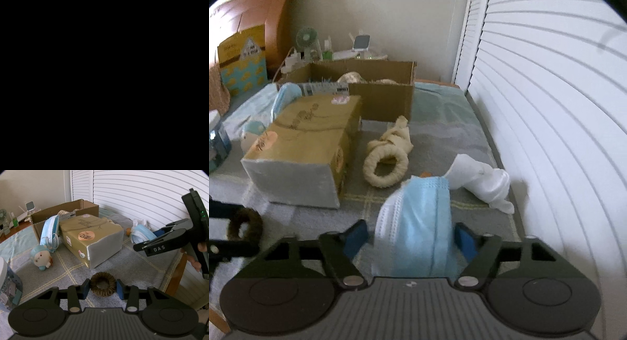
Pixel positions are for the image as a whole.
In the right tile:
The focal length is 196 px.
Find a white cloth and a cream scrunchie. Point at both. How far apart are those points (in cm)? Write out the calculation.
White cloth: at (481, 177), depth: about 18.1 cm
Cream scrunchie: at (385, 168), depth: about 21.4 cm
Gap in the image plane: about 9.8 cm
Depth gap = 21.4 - 18.1 = 3.3 cm
Straight-line distance = sqrt(gap in the image plane^2 + depth gap^2) = sqrt(9.8^2 + 3.3^2) = 10.3 cm
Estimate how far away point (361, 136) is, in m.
0.255
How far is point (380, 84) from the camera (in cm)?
23.9
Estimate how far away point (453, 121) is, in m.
0.298
